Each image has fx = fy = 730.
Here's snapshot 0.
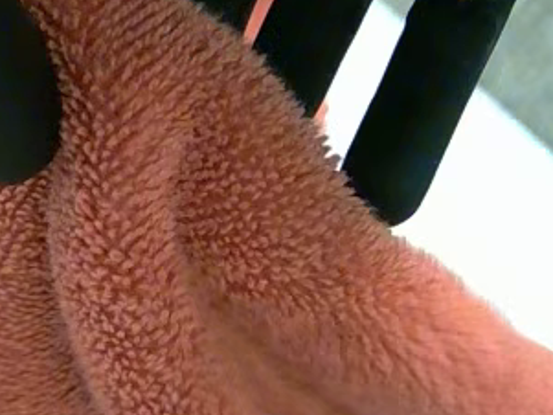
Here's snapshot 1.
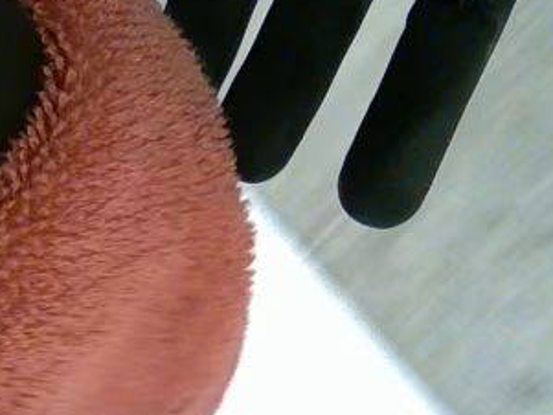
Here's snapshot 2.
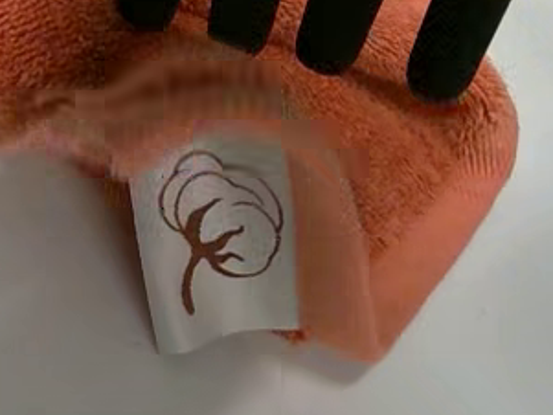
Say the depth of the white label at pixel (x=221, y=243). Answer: 0.165 m
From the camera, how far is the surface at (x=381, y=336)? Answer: 0.186 m
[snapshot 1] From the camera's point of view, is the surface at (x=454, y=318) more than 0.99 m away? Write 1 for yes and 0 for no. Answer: 0
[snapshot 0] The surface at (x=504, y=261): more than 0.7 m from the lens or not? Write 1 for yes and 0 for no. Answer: 0
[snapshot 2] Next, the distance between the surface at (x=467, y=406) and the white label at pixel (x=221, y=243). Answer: 0.082 m
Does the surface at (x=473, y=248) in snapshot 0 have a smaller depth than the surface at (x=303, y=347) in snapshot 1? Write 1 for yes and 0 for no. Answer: 1
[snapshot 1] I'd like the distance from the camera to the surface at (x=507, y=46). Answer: 0.622 m
